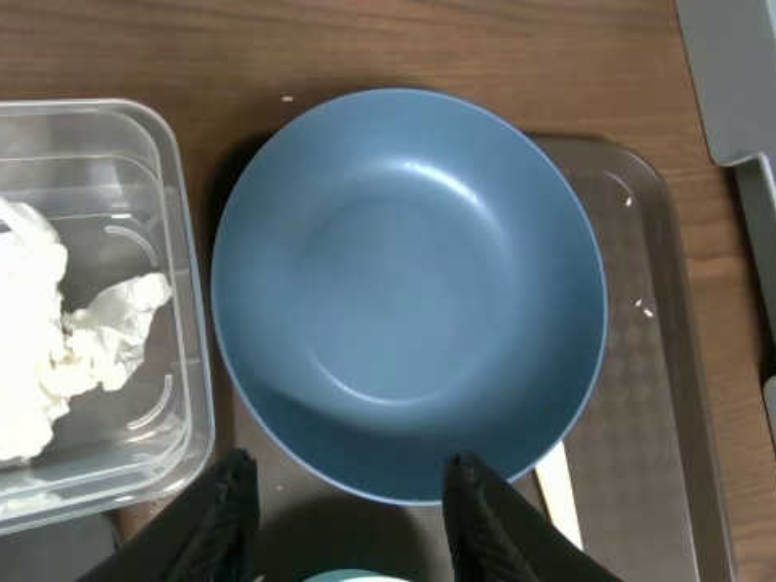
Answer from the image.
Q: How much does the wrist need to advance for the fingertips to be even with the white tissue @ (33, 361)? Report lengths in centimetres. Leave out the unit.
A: 10.3
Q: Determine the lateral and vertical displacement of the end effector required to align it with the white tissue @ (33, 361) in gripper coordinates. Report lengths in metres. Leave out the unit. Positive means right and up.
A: (-0.125, -0.044)
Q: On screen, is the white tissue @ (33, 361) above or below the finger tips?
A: above
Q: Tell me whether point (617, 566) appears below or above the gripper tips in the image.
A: below
